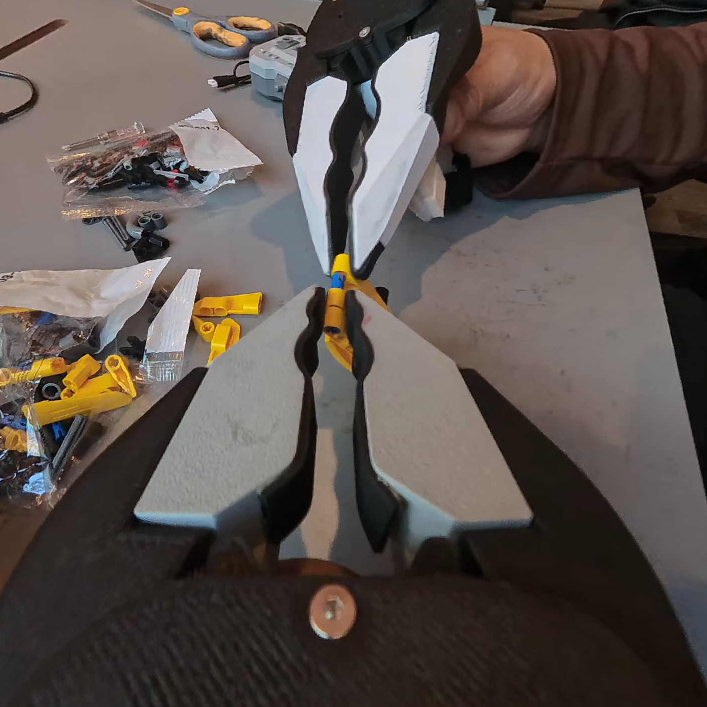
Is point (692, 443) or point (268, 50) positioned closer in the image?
point (692, 443)

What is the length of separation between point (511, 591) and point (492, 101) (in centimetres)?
22.8

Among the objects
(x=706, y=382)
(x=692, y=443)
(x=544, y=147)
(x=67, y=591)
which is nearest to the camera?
(x=67, y=591)

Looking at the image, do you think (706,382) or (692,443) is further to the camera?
(706,382)

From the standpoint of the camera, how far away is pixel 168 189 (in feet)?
0.88

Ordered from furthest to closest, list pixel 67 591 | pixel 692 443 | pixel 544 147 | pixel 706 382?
pixel 706 382
pixel 544 147
pixel 692 443
pixel 67 591

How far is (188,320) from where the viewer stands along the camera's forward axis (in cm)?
19.3

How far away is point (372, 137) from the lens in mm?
153

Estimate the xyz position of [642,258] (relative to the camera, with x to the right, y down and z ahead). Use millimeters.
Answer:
(177, -60, 254)

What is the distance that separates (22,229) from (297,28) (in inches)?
12.89

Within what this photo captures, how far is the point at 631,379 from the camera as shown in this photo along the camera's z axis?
0.678ft

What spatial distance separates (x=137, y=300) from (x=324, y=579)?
0.17 metres

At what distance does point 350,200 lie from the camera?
148 millimetres

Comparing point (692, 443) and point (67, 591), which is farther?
point (692, 443)

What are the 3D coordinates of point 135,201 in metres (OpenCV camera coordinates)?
(-0.143, -0.100, 0.251)

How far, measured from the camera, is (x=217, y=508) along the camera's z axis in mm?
66

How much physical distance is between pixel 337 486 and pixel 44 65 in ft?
1.58

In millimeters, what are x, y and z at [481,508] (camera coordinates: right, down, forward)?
(20, 25, 68)

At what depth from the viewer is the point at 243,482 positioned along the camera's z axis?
7.0 cm

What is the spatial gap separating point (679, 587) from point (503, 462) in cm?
14.2

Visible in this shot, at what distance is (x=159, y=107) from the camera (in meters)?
0.33

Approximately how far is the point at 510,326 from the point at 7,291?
248mm

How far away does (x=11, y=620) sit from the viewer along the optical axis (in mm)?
52
